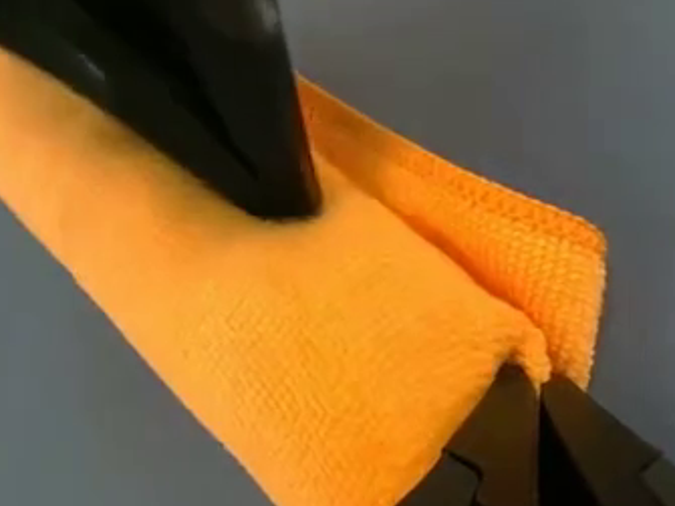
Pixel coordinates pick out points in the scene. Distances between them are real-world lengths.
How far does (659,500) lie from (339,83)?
12.0 cm

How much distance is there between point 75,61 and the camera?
0.12 m

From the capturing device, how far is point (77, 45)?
0.375ft

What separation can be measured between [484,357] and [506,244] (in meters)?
0.02

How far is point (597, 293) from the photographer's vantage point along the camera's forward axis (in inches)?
4.14

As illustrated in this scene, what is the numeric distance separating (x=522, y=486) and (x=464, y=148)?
0.08 meters

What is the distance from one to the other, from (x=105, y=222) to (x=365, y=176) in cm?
5.6

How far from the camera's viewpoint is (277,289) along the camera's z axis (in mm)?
124

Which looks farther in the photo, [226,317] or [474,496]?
[226,317]

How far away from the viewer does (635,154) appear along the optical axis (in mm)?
115

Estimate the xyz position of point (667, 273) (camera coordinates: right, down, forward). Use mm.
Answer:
(55, 3, 101)

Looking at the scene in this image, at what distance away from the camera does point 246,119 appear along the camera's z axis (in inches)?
4.79

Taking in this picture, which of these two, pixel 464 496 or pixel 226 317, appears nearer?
pixel 464 496

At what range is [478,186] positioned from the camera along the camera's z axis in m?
0.12

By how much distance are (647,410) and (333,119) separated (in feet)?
0.29

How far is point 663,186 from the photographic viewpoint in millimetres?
109

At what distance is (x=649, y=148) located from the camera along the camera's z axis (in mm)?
114

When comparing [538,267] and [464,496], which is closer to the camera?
[464,496]

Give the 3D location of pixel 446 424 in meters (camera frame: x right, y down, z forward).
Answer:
(0.017, 0.027, 0.101)

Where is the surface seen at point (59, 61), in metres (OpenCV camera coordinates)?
(-0.044, -0.031, 0.117)

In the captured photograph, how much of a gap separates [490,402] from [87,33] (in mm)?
85
